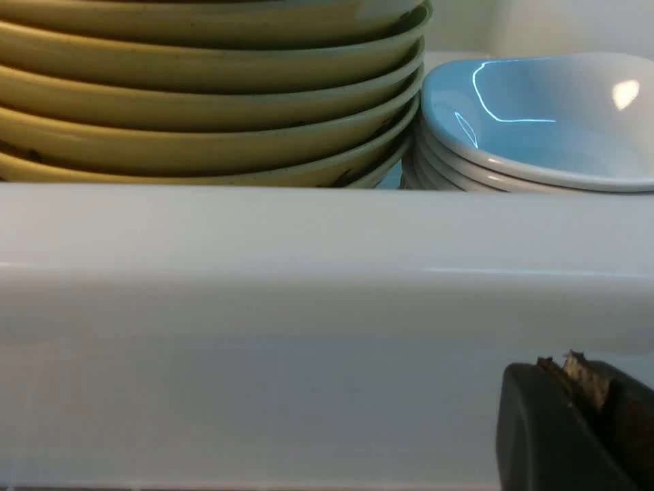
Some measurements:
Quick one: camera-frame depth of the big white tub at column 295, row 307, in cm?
Maybe 12.8 centimetres.
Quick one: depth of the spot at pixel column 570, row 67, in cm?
Maybe 32.2 centimetres.
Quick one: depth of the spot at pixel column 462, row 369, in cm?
Maybe 13.8 centimetres.
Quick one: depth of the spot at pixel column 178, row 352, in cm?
Maybe 13.6 centimetres.
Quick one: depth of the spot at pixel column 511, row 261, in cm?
Maybe 12.8 centimetres.
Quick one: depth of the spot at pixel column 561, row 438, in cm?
Maybe 9.3 centimetres.
